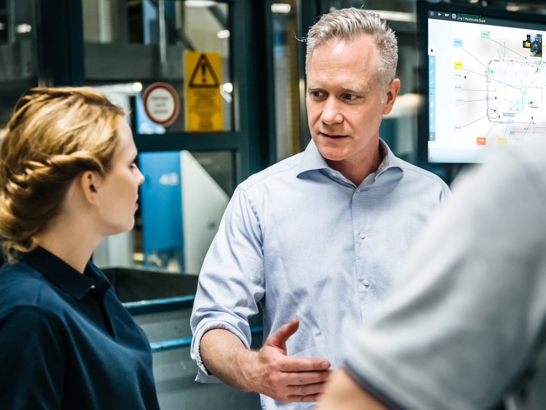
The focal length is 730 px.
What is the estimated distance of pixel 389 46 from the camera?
79.0 inches

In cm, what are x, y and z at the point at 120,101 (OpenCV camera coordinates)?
(-73, -50, 355)

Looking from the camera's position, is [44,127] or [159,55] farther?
[159,55]

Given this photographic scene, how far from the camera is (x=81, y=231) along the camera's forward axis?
1.44 meters

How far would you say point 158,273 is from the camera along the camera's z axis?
373 cm

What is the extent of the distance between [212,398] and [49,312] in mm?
2592

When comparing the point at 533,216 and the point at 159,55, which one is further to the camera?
the point at 159,55

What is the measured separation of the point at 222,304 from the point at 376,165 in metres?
0.61

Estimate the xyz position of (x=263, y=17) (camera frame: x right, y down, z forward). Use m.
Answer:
(-0.05, -0.97, 3.83)

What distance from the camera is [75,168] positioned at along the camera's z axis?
54.4 inches

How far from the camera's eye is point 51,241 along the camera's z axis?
4.57 ft

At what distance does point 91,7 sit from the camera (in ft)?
11.4

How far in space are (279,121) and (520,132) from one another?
5.20ft

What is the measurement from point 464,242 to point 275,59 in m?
3.58

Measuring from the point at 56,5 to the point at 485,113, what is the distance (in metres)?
1.98

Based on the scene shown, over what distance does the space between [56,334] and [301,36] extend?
117 inches

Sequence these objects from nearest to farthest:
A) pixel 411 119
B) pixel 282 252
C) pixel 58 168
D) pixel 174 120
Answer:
pixel 58 168 → pixel 282 252 → pixel 174 120 → pixel 411 119

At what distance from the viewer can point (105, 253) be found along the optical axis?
3.71m

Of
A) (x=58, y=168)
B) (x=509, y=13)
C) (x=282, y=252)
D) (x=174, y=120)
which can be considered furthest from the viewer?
(x=174, y=120)

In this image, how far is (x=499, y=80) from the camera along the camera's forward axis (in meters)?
2.59

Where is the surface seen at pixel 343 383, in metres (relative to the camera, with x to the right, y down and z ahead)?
(0.04, 0.11, 0.45)

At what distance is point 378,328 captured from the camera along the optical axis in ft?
1.45

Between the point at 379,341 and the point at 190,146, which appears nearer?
the point at 379,341
